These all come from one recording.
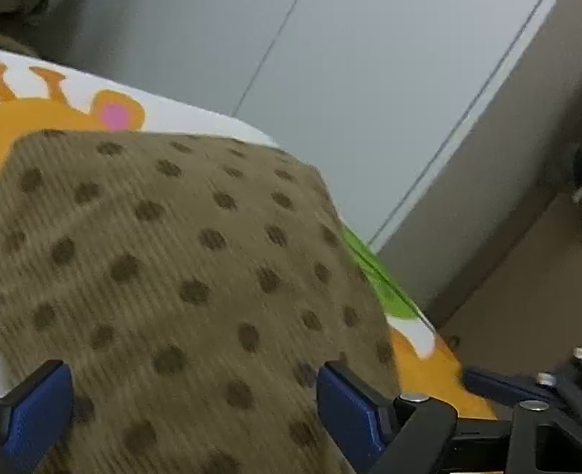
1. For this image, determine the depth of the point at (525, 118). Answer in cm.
approx. 86.7 cm
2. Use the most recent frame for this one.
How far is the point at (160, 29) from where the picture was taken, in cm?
approx. 118.4 cm
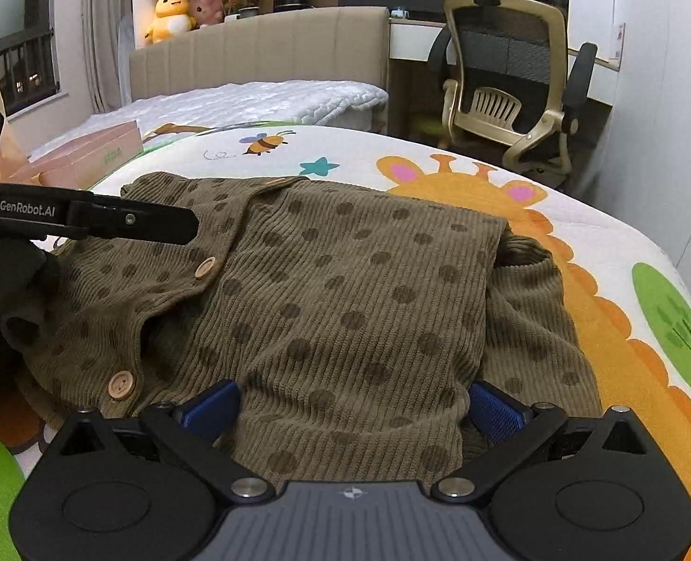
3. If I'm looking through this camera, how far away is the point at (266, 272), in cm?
approx. 17.1 cm
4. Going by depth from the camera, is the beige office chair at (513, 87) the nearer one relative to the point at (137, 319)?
no
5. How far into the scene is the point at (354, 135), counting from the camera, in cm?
approx. 45.5 cm
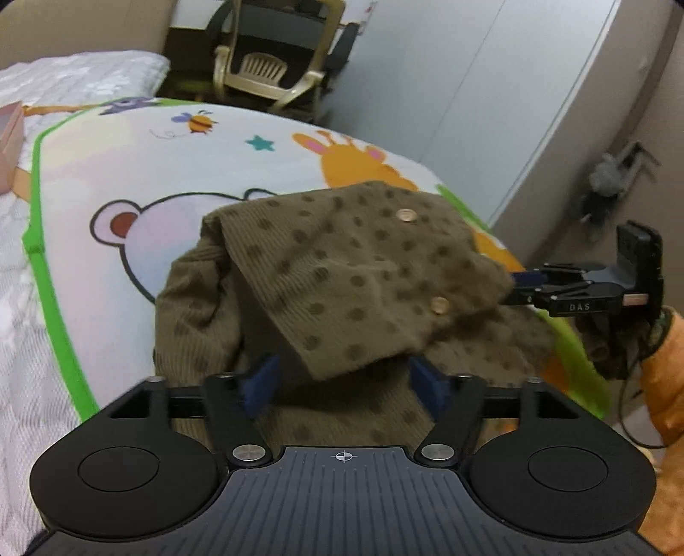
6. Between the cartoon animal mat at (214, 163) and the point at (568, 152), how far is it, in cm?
approx. 103.1 cm
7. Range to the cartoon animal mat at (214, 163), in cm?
approx. 35.4 cm
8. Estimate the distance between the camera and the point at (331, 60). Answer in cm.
approx. 100.7 cm
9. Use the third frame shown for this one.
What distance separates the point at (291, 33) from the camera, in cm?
approx. 113.0 cm
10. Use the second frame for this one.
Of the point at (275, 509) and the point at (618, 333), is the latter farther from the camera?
yes
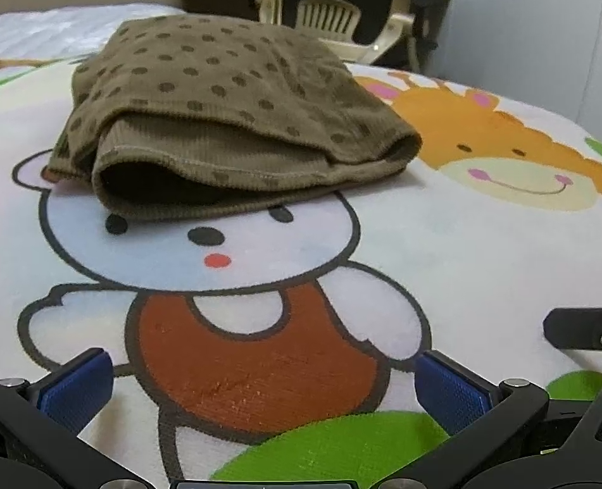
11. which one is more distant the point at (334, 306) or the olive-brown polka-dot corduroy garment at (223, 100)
the olive-brown polka-dot corduroy garment at (223, 100)
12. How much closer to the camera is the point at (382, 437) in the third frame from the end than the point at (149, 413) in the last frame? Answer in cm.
2.7 cm
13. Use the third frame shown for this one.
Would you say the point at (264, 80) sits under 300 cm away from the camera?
yes
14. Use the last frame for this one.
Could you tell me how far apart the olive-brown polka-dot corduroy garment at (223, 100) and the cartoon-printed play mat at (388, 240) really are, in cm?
approx. 12.2 cm
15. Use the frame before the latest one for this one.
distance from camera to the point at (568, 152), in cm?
approx. 79.3 cm
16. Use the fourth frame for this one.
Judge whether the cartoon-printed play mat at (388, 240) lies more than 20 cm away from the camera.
yes
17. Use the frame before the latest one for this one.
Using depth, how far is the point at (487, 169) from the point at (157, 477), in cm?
approx. 106.5 cm
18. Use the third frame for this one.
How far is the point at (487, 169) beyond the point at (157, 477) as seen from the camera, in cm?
approx. 85.5 cm
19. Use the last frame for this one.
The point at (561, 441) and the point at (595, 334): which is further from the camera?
the point at (595, 334)
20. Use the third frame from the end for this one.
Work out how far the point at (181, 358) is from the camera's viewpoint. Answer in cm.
approx. 15.0 cm
